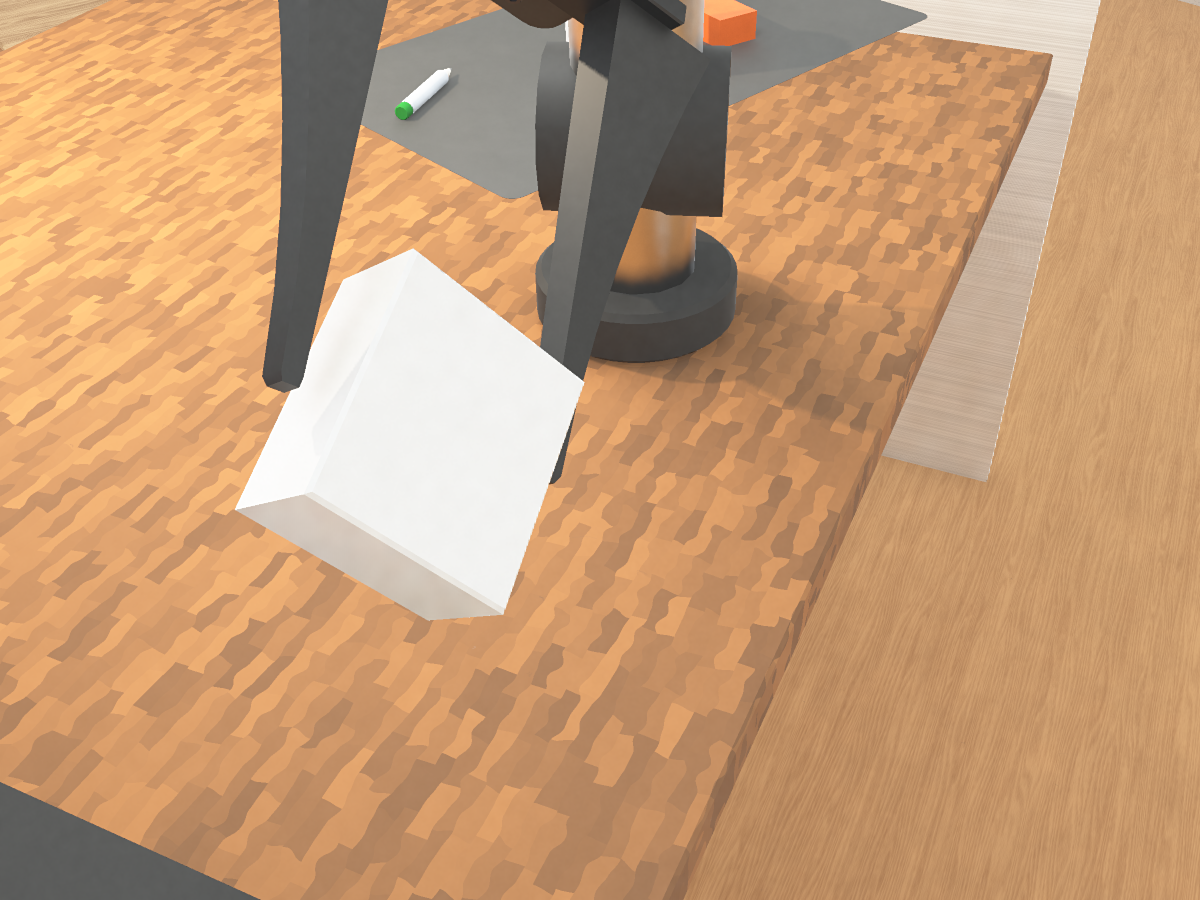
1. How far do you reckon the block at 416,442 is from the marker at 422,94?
Around 0.899 metres, point to point.
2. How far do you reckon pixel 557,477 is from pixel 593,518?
Around 0.401 metres, point to point.
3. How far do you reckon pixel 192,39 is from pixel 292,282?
Around 1.095 metres, point to point.
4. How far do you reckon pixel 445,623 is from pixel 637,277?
Around 0.263 metres, point to point.
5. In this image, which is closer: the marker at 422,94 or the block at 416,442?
The block is in front.
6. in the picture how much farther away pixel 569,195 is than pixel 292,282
Something like 0.057 metres.
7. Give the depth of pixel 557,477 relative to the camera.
Somewhere near 0.259 metres.
